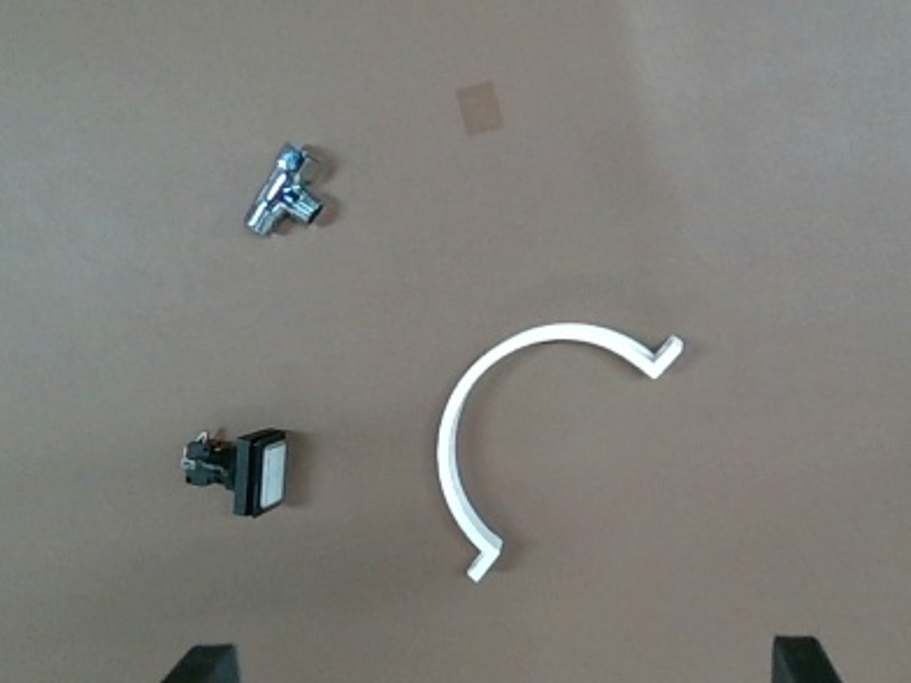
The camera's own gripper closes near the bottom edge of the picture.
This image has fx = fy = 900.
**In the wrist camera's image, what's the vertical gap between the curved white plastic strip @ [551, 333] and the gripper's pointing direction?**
Should be 0.7 in up.

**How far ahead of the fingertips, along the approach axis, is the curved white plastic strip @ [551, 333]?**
About 16.0 in.

